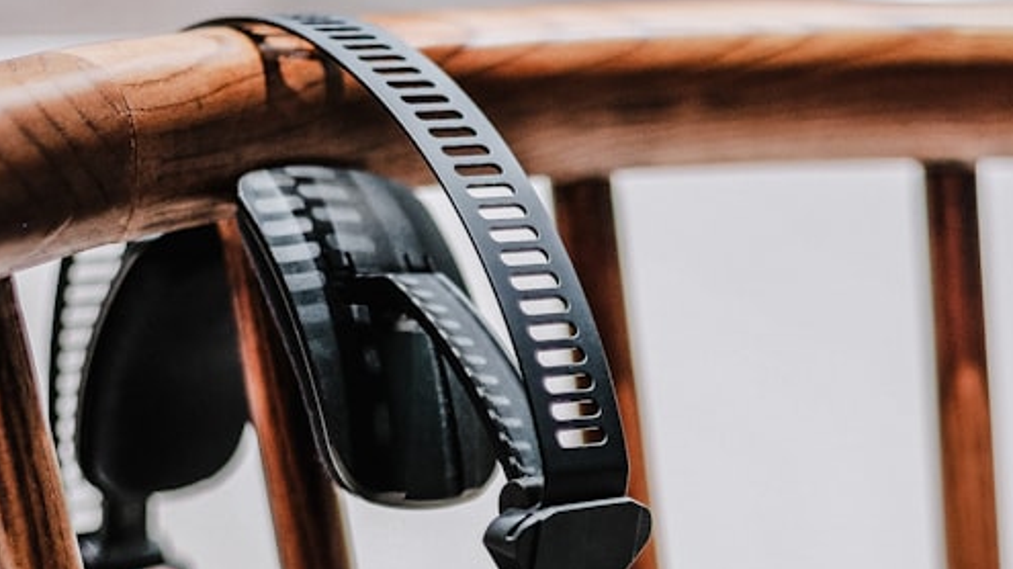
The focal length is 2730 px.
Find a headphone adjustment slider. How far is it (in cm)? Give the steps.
Location: (567, 547)
Edges: (492, 557), (651, 529)
Size in pixels = √((651 − 492)² + (557 − 529)²) = 161 px
Physical size ≈ 2.9 cm
Distance from the camera = focal length × physical size ÷ size in pixels = 2730 × 2.9 ÷ 161 = 49.2 cm
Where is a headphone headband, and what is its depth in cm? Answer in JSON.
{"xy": [537, 310], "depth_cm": 49.3}
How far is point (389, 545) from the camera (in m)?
0.611
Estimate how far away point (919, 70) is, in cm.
62.6
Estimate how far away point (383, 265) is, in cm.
53.3
